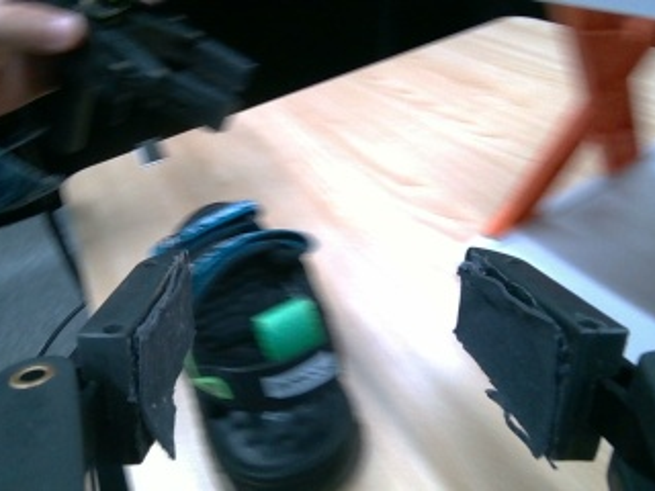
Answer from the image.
> depth from camera for the spot at (281, 103)
A rough figure will do.
49 cm
> Give the depth of the spot at (271, 283) relative to the camera. A rough figure will do.
20 cm
> I want to know how far the spot at (275, 453) is from the spot at (289, 287). A rough figure will do.
7 cm
> Please tell me whether the spot at (275, 453) or the spot at (351, 266) is farther from the camera.
the spot at (351, 266)
> Nearer to camera: the spot at (289, 287), or the spot at (172, 166)?
the spot at (289, 287)
> Does the spot at (301, 287) fall at a range of less than 40 cm from the camera? (yes/no)
yes
